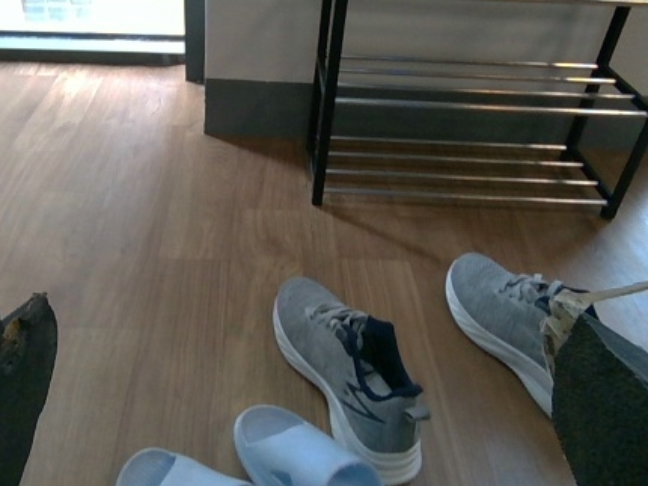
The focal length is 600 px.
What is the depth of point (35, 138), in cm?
116.4
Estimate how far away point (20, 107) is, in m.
1.284
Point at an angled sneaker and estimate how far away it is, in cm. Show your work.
Pixel: (342, 347)
Opposite edges: (300, 278), (418, 471)
Size in the image = sqrt((418 - 300)**2 + (471 - 278)**2) = 226 px
Real size ~ 24.8 cm
Distance from the camera = focal length * real size / size in the image = 600 * 24.8 / 226 = 65.8 cm
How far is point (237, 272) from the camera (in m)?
0.837
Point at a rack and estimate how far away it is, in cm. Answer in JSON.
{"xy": [369, 174], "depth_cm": 102.8}
